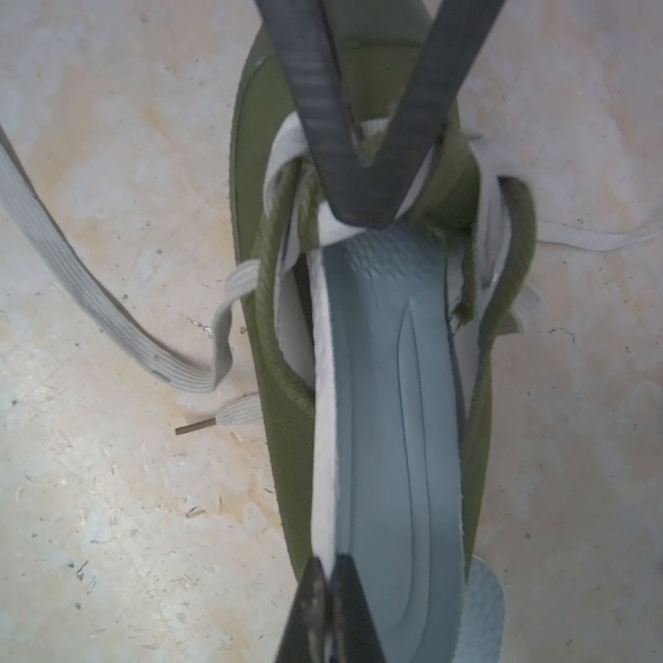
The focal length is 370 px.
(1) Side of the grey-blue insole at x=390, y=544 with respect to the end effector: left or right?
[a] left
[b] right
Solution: b
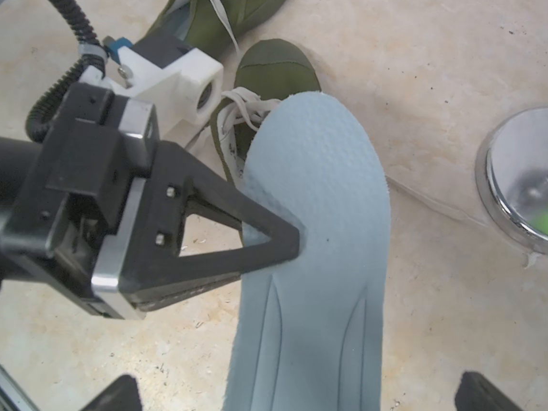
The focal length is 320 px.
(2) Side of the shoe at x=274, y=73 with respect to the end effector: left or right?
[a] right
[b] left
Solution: b
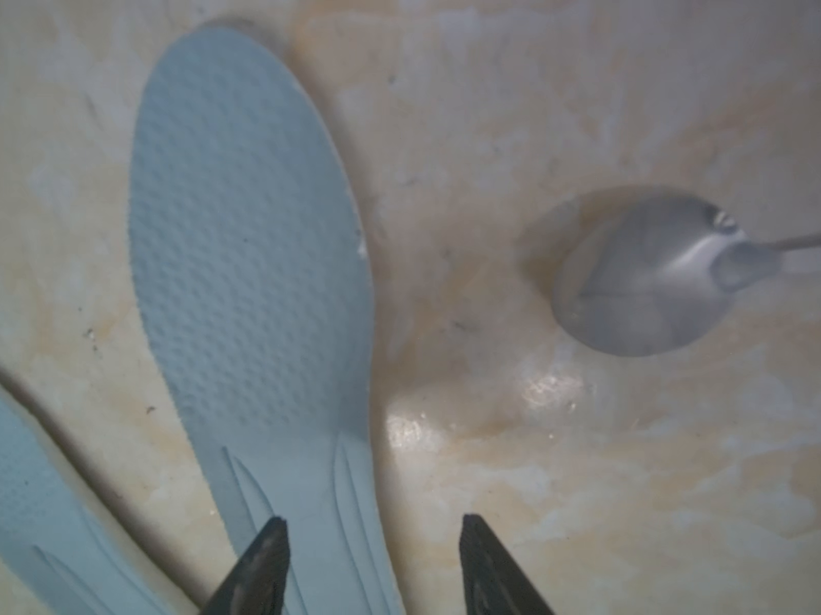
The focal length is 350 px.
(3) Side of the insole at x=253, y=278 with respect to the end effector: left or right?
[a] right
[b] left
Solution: b
